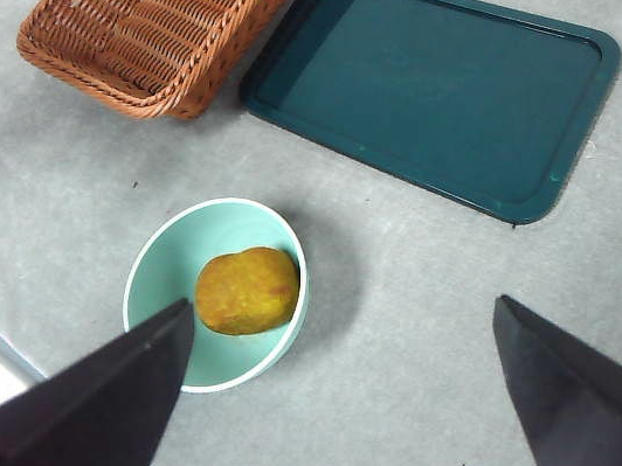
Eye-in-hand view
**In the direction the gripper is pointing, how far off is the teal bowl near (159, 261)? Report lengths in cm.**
Roughly 20.7 cm

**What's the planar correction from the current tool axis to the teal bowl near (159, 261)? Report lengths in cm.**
Left 12.3 cm / down 10.1 cm

